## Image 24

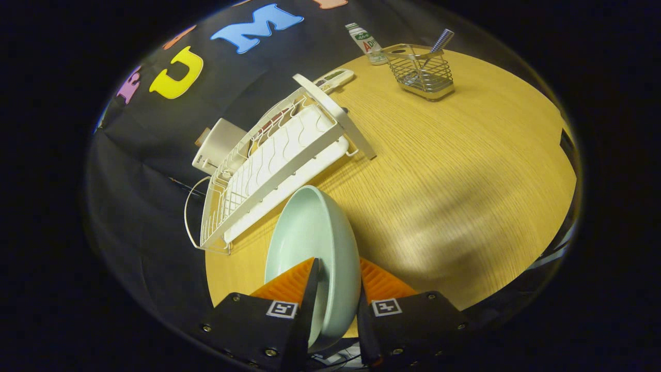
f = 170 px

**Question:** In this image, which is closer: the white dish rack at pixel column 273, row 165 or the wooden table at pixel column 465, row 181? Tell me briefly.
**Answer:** The wooden table, by the look of it.

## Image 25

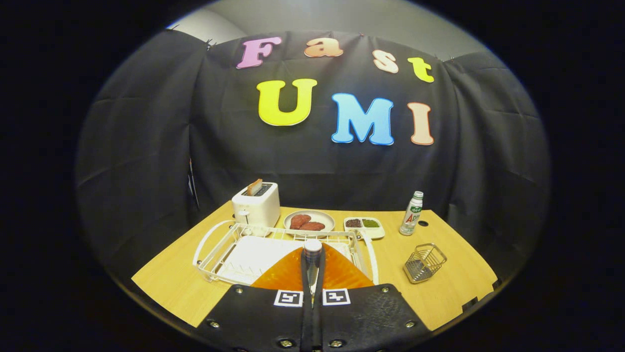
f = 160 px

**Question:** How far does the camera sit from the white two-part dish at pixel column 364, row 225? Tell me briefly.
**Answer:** 61.3 cm, roughly.

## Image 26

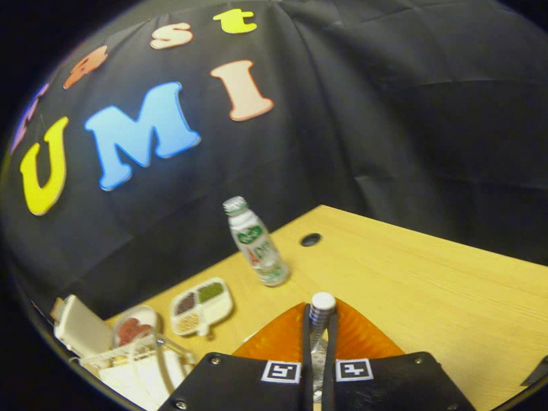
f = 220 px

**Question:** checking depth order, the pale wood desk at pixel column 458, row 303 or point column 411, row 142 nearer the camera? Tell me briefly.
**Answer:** Looks like the pale wood desk at pixel column 458, row 303.

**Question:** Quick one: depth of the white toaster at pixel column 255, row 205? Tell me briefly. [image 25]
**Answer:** Depth: 47.8 cm.

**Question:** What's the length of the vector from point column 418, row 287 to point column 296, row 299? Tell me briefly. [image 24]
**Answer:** roughly 10.5 cm

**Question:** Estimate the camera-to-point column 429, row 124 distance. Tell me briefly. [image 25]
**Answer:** 76.2 cm from the camera.

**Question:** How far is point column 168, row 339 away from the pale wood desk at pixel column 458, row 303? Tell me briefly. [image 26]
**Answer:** Around 46.0 cm.

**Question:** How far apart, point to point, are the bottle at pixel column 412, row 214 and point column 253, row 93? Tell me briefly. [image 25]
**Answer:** I get 98.7 cm.

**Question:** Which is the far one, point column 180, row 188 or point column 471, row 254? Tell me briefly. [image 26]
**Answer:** Point column 180, row 188, it's more distant.

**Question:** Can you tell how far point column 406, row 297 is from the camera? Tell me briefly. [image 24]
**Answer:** Maybe 6.5 cm.

